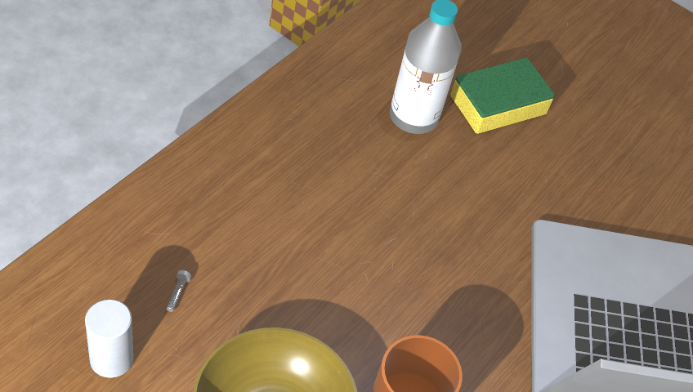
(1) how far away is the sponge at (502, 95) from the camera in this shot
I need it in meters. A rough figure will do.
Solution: The camera is 1.3 m from the sponge at (502, 95).
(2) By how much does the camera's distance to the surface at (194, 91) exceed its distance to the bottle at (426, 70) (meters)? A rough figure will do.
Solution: By about 1.1 m.
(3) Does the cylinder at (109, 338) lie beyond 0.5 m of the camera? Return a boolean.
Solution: true
